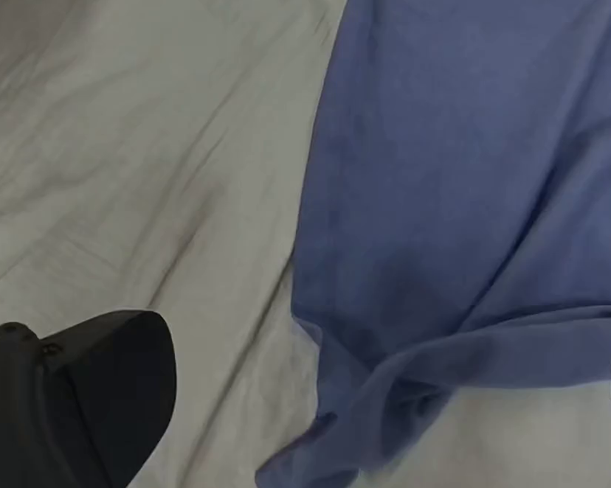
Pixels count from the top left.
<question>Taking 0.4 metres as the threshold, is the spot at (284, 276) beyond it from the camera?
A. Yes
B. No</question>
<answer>B</answer>
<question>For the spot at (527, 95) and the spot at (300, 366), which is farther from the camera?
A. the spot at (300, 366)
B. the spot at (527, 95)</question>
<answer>B</answer>
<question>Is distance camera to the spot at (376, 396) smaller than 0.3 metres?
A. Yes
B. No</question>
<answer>A</answer>
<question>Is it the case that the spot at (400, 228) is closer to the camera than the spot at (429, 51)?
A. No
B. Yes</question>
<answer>B</answer>
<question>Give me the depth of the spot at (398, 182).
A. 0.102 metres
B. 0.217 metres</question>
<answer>B</answer>
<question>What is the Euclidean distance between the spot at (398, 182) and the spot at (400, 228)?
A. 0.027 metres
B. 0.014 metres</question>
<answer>A</answer>
